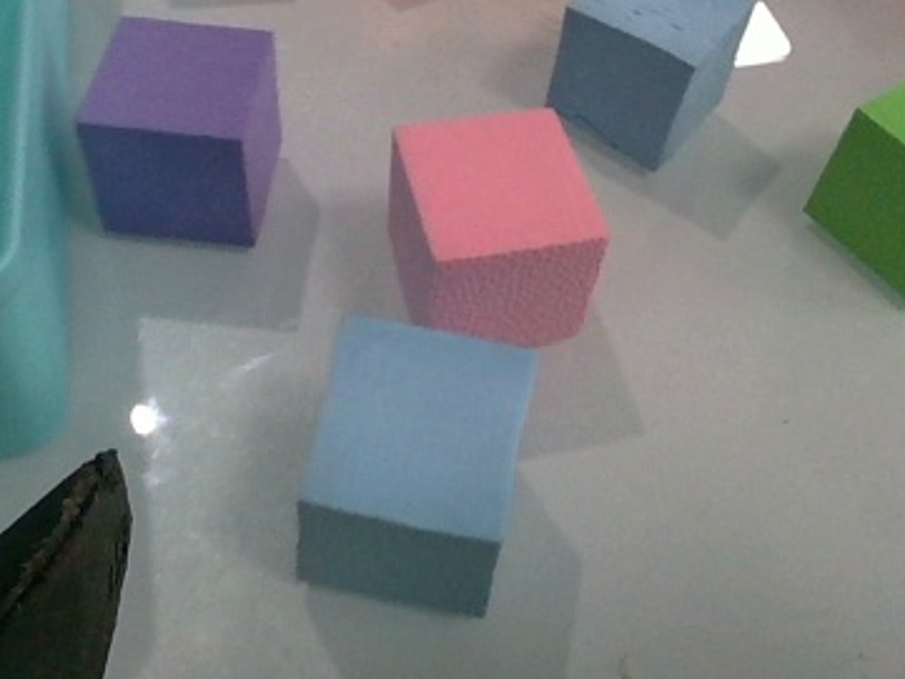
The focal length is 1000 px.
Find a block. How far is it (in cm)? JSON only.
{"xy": [404, 504], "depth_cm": 26.0}
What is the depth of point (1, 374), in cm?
28.0
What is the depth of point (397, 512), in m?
0.258
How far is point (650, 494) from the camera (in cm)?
33.2
